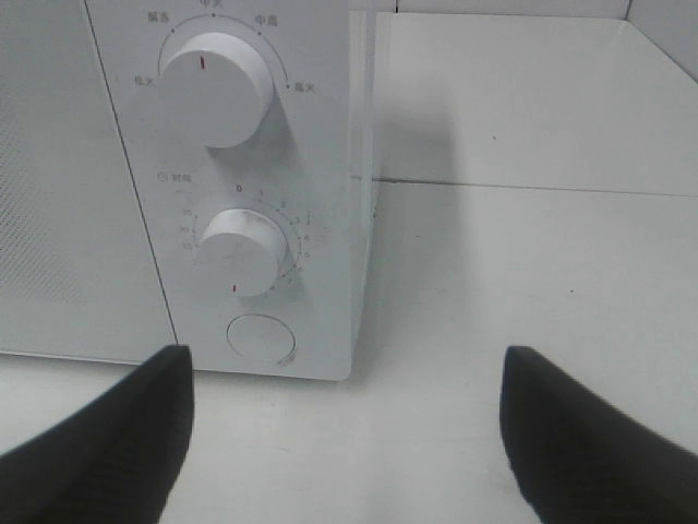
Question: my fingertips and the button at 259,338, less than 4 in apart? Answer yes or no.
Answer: No

